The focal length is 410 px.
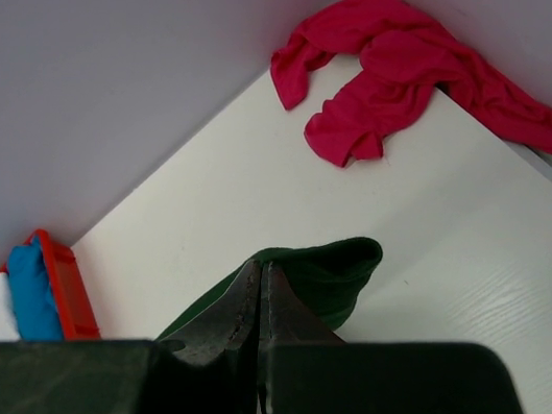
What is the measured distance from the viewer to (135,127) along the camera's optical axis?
0.718 m

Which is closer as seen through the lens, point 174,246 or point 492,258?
point 492,258

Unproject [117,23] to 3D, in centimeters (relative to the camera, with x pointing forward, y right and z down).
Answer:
(58.6, -22.5, -26.0)

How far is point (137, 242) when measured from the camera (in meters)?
0.740

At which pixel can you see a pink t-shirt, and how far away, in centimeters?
[403, 67], 55.1 centimeters

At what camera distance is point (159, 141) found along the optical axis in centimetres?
75.9

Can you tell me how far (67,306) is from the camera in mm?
665

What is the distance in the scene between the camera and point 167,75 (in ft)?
2.219

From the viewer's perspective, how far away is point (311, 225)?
57.5 centimetres

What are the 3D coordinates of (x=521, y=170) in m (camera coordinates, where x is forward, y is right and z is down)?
(0.467, 0.280, -0.042)

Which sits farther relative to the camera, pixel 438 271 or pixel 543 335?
pixel 438 271

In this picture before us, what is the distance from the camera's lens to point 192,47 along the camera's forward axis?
661 millimetres

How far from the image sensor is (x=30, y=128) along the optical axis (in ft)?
2.091

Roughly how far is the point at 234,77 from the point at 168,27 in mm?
148

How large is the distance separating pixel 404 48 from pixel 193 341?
561 mm

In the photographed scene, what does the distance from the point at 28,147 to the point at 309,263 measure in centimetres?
64.0

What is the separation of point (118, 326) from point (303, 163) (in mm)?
409
